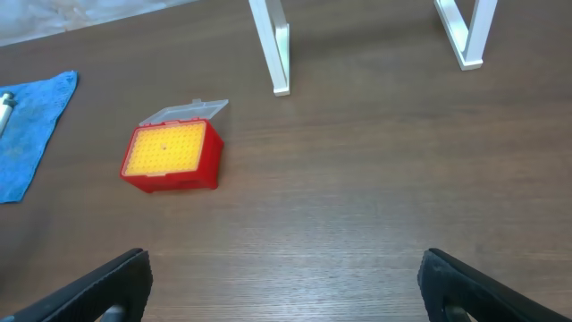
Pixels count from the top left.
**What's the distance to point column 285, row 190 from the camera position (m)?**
0.397 m

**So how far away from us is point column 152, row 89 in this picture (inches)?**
22.2 in

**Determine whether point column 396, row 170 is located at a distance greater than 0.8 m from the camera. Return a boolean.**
false

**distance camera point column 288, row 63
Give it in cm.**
49.5 cm

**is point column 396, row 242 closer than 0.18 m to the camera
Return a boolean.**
false

